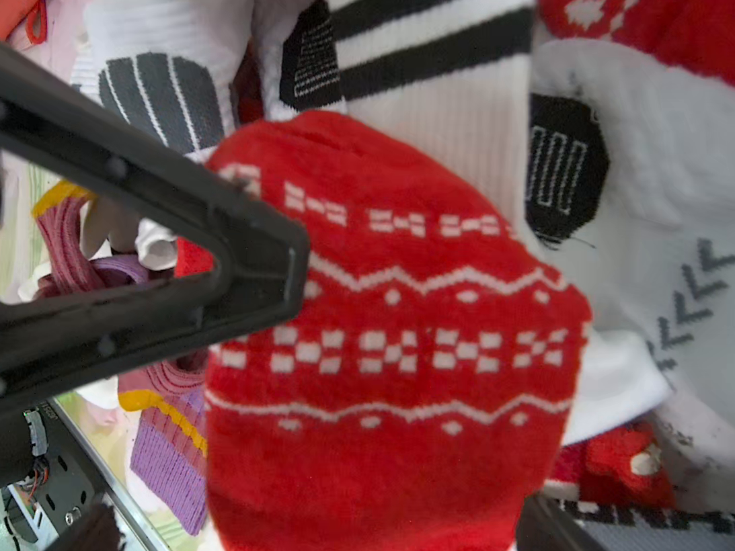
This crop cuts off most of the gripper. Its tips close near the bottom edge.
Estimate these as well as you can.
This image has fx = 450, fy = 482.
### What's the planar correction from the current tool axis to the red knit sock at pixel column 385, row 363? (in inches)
0.6 inches to the right, 1.1 inches up

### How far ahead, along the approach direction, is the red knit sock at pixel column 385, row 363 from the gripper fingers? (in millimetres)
14 millimetres

